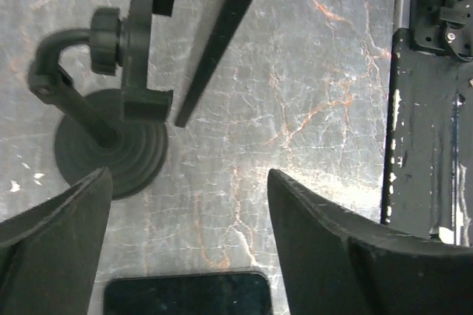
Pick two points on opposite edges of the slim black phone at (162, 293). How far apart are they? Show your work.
Actual size ≈ 14.5 cm
Opposite edges: (104, 293), (269, 293)
Size in pixels = 269 - 104 = 165 px
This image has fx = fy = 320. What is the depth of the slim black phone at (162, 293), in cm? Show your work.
Distance = focal length · actual size / size in pixels = 320 · 14.5 / 165 = 28.1 cm
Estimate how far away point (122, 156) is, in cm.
31.2
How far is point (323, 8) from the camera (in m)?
0.37
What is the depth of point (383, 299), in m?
0.06
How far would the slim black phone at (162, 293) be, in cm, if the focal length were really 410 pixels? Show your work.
Distance = focal length · actual size / size in pixels = 410 · 14.5 / 165 = 36.0 cm
